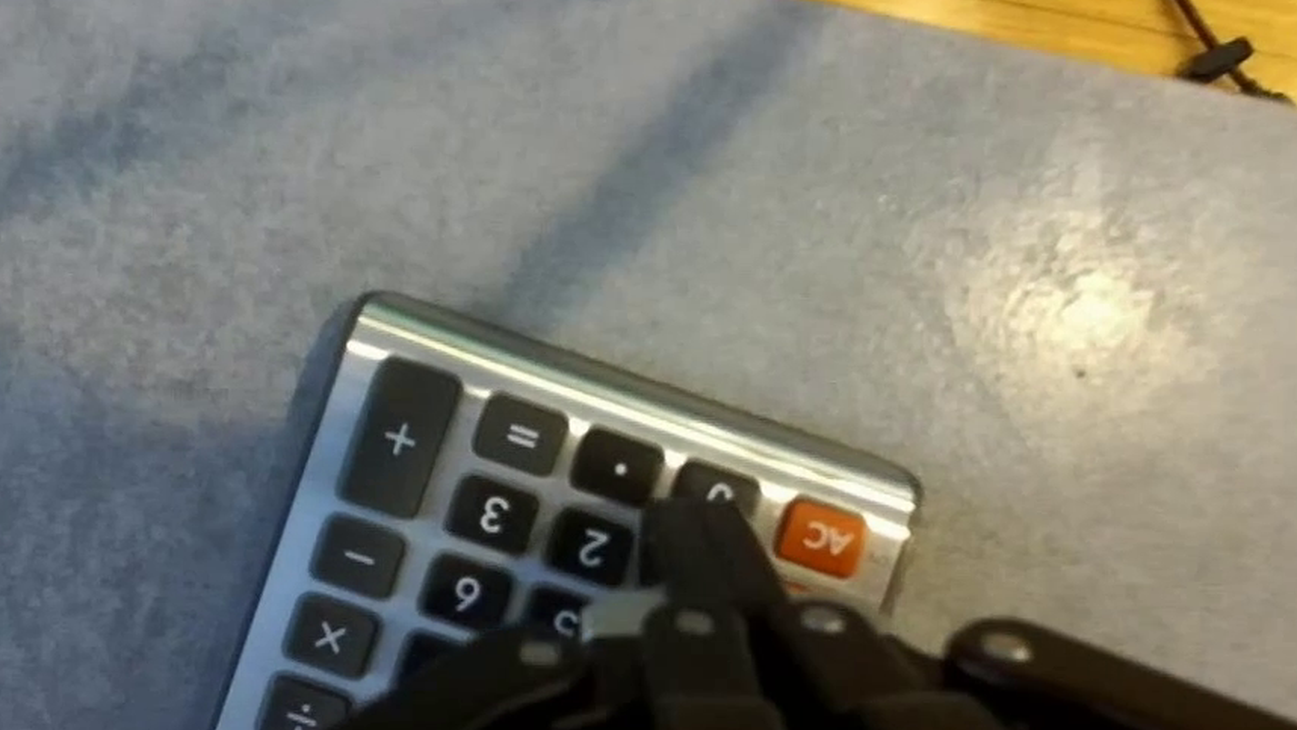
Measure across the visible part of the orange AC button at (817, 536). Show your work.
Actual size ≈ 1.4 cm
Endpoints: (782, 526), (862, 550)
Size in the image = √((862 - 782)² + (550 - 526)²) = 84 px
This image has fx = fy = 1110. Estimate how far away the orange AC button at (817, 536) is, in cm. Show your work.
Distance = focal length · actual size / size in the image = 1110 · 1.4 / 84 = 18.5 cm
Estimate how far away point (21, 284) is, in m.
0.199
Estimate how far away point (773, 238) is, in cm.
19.7
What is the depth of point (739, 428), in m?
0.191
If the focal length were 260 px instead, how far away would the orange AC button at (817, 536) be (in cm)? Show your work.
Distance = focal length · actual size / size in the image = 260 · 1.4 / 84 = 4.3 cm
